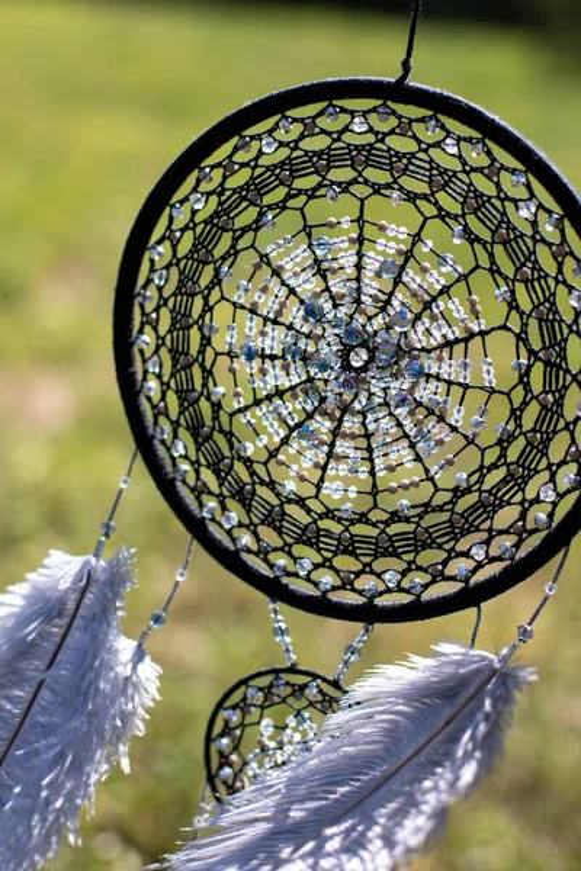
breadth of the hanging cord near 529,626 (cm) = 0.2
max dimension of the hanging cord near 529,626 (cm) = 4.6
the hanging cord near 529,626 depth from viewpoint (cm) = 53.9
